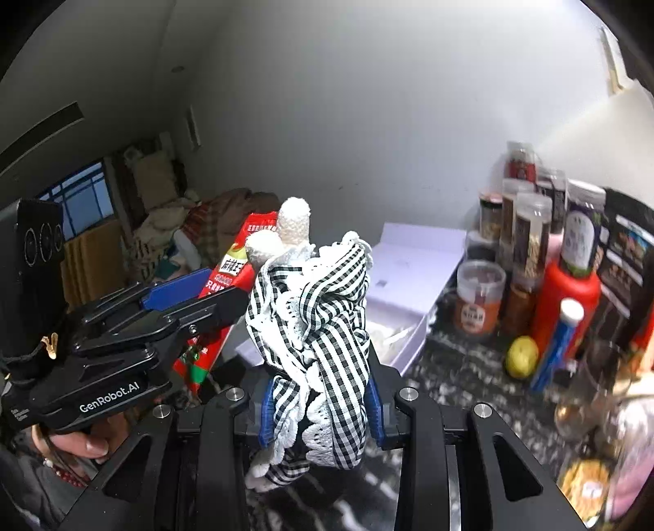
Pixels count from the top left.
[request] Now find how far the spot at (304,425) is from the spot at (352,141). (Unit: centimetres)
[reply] approx 73.3 centimetres
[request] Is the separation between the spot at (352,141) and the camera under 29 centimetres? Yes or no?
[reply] No
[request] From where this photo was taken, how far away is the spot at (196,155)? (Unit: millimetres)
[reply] I'd say 1817 millimetres.
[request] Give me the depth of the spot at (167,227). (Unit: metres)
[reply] Close to 1.770 metres.
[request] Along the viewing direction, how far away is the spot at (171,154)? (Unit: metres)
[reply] About 2.486 metres.
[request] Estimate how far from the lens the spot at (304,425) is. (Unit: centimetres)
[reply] It's about 8.9 centimetres away.
